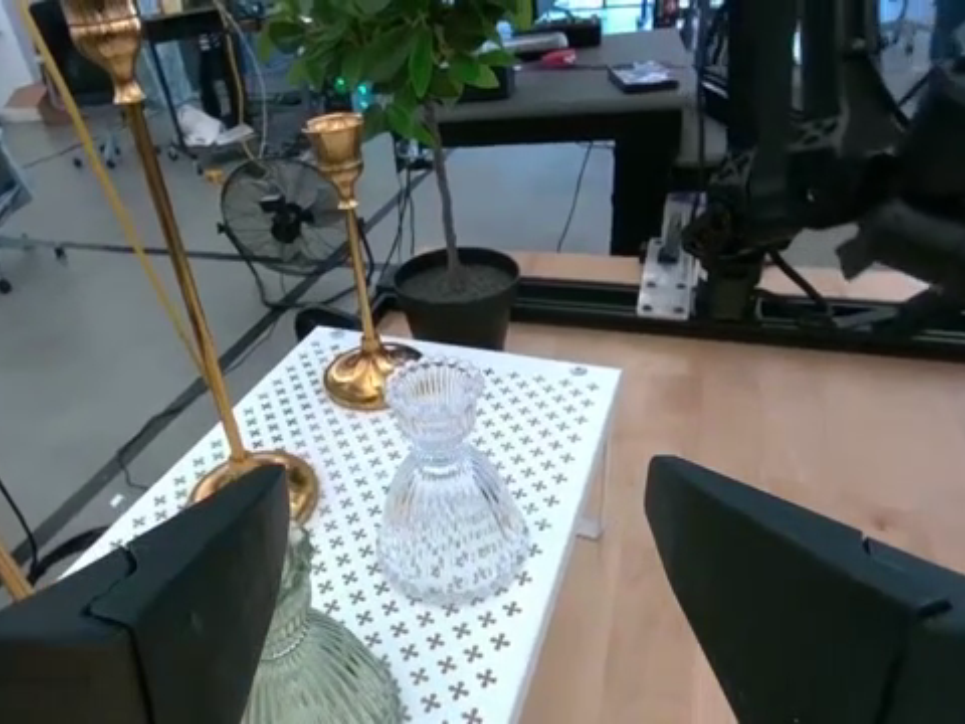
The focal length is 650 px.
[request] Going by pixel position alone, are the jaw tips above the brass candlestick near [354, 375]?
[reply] no
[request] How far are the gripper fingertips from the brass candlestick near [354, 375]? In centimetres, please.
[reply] 29.3
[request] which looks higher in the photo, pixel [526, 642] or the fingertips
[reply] the fingertips
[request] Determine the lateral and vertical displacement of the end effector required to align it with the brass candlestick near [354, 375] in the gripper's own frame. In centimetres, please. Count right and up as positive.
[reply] -4.1, -8.5
